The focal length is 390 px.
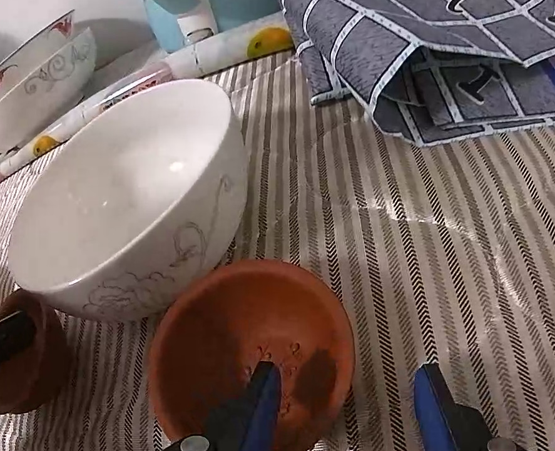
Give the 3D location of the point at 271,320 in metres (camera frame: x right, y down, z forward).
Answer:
(-0.003, 0.034, 0.135)

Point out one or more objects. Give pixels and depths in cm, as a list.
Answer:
- white bowl (132, 200): 20.4 cm
- orange-brown bowl (245, 350): 13.8 cm
- folded grey checked cloth (488, 30): 18.0 cm

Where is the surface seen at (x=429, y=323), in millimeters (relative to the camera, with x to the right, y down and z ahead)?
(55, 35, 128)

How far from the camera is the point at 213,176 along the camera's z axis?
0.419 ft

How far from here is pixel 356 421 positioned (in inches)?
4.57

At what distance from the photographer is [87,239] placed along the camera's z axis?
0.187 m

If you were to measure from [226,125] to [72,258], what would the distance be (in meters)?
0.104

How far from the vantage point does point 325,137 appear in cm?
20.8

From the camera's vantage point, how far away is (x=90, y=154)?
7.69 inches

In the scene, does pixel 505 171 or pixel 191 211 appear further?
pixel 505 171

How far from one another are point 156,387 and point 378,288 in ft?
0.296

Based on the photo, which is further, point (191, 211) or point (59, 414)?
point (59, 414)

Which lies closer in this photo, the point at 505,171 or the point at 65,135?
the point at 505,171

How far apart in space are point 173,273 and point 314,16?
154 mm

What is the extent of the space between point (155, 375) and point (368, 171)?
131 mm

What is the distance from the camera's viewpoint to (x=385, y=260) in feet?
0.492

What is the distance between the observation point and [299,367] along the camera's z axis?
0.129m

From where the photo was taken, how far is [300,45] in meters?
0.228
